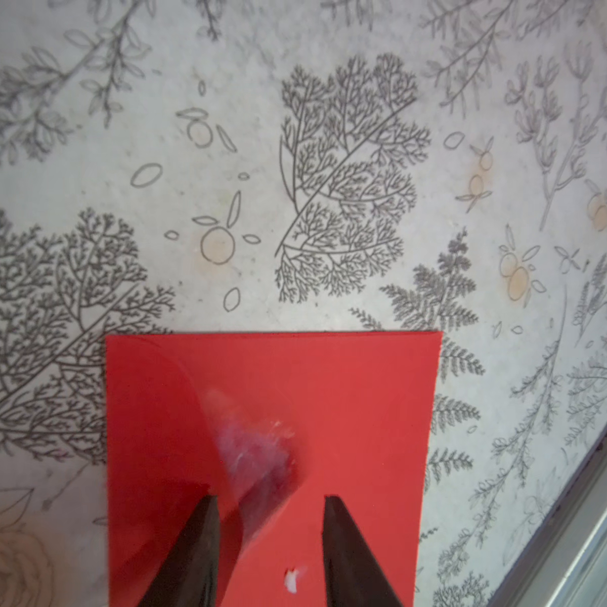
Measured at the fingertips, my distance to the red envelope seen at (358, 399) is 4 centimeters.
